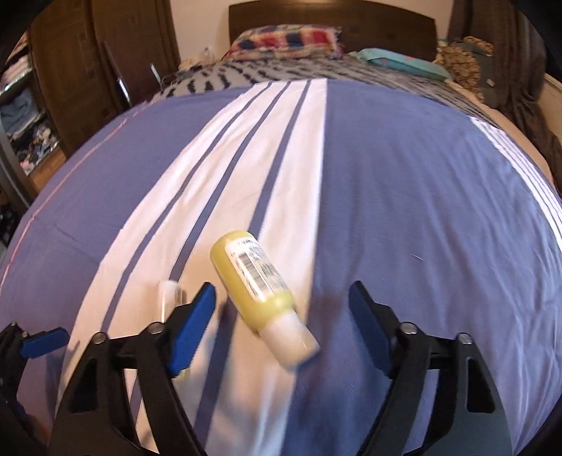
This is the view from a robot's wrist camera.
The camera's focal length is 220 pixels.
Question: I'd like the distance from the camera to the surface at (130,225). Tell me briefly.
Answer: The surface at (130,225) is at a depth of 19.2 cm.

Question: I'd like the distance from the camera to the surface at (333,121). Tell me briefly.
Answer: The surface at (333,121) is at a depth of 28.9 cm.

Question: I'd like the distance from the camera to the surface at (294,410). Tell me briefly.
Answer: The surface at (294,410) is at a depth of 8.8 cm.

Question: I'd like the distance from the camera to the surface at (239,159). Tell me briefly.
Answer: The surface at (239,159) is at a depth of 24.3 cm.

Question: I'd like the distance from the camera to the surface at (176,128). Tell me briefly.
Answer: The surface at (176,128) is at a depth of 34.7 cm.

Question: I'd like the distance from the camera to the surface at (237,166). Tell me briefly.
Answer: The surface at (237,166) is at a depth of 23.2 cm.

